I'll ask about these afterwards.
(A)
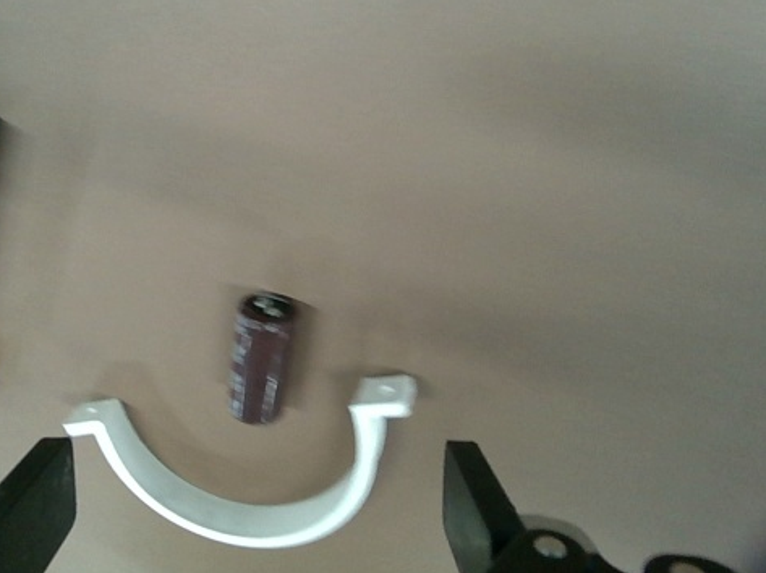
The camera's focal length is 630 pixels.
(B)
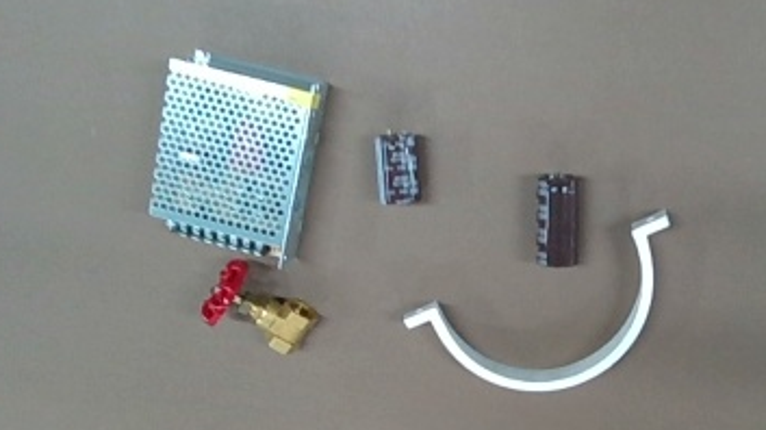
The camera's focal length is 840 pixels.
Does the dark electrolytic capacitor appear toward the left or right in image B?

right

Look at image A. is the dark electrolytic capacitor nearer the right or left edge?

left

